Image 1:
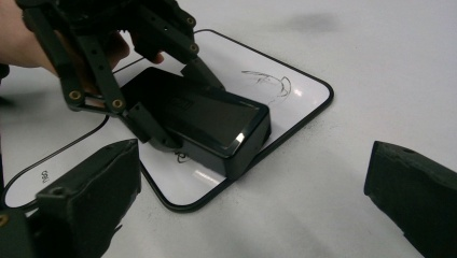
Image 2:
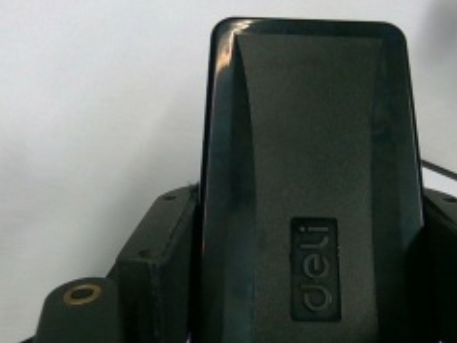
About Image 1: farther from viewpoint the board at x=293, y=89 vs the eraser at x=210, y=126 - the board
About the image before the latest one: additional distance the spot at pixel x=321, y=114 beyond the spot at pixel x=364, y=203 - 0.050 m
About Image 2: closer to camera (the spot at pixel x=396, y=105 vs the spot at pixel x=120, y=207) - the spot at pixel x=396, y=105
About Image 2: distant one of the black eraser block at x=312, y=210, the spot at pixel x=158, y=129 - the spot at pixel x=158, y=129
